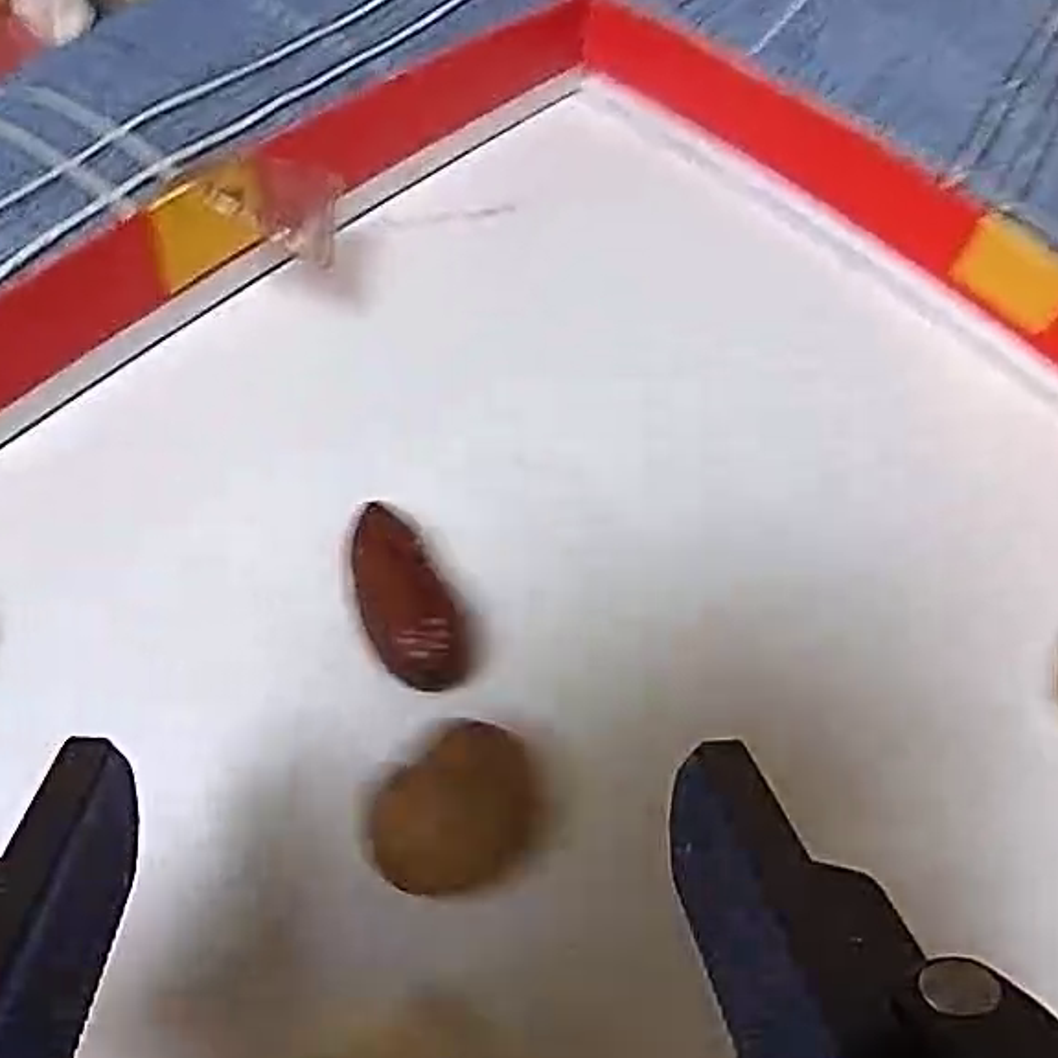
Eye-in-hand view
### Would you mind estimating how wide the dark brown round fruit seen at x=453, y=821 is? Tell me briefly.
Roughly 2.6 cm.

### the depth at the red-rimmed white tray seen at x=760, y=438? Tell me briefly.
Roughly 21.0 cm from the viewpoint.

